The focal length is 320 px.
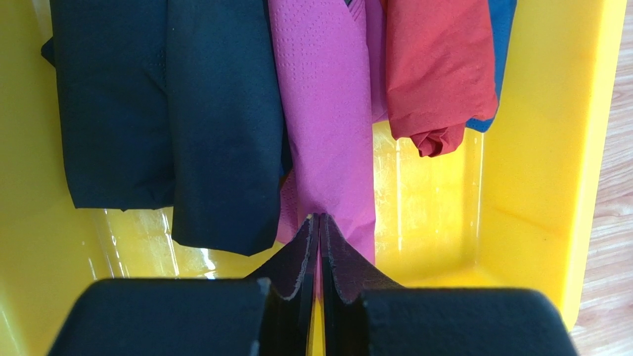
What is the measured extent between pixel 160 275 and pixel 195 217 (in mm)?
67

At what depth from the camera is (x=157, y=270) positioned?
0.563ft

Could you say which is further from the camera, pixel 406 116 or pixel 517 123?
pixel 517 123

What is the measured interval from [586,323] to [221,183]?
0.319 m

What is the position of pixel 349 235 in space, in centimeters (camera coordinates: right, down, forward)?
(1.4, 2.6, 15.6)

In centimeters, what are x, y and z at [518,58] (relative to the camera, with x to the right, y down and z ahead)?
(10.1, -6.3, 16.3)

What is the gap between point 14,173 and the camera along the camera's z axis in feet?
0.367

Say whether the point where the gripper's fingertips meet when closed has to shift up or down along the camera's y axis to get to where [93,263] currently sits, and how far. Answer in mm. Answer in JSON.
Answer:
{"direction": "down", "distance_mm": 22}

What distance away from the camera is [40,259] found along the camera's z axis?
0.121m

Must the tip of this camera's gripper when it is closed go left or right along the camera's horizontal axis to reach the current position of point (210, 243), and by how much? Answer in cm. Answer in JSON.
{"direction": "left", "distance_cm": 4.4}

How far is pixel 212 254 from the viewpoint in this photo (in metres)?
0.177

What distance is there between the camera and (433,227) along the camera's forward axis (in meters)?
0.205

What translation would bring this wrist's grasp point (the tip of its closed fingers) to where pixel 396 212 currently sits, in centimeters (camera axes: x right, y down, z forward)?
(4.7, 0.0, 4.7)

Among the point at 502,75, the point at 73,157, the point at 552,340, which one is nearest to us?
the point at 552,340

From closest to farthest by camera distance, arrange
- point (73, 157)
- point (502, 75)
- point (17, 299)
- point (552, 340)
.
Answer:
point (552, 340) < point (17, 299) < point (73, 157) < point (502, 75)

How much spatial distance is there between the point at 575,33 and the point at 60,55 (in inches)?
8.36

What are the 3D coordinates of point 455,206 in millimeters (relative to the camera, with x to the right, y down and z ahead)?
(86, 17, 205)

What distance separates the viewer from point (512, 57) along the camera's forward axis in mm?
167

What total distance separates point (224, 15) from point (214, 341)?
12.3 cm

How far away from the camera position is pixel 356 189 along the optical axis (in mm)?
150

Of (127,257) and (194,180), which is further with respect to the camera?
(127,257)

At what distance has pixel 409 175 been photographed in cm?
19.2

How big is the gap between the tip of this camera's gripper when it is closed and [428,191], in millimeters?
84

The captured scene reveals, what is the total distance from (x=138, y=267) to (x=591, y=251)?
31.7 centimetres

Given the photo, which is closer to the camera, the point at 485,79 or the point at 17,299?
the point at 17,299

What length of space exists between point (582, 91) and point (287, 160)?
0.432ft

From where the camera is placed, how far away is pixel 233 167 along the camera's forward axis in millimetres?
127
